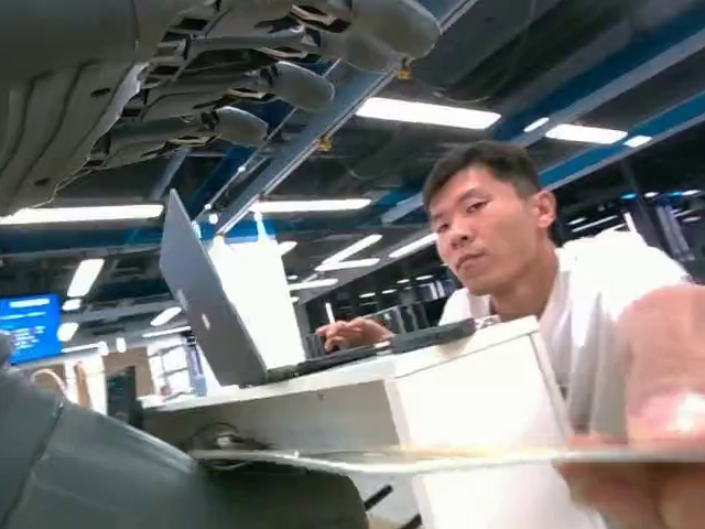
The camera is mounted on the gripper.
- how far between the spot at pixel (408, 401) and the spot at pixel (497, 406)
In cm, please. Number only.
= 9.7
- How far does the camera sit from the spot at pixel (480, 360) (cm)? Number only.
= 42.1
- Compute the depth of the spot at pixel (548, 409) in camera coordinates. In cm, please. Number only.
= 44.8
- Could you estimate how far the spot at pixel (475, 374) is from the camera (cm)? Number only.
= 41.3
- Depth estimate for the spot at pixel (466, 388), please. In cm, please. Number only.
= 40.4
